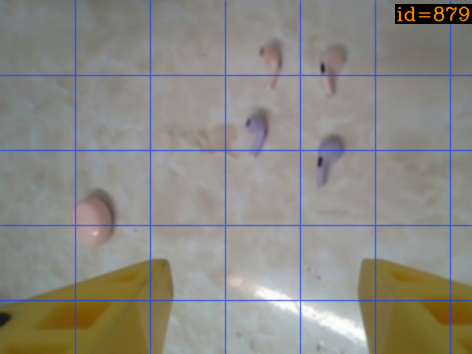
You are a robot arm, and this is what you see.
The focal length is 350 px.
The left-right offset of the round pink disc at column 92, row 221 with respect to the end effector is 16.6cm to the left.
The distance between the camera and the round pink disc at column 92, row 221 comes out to 33.9cm.
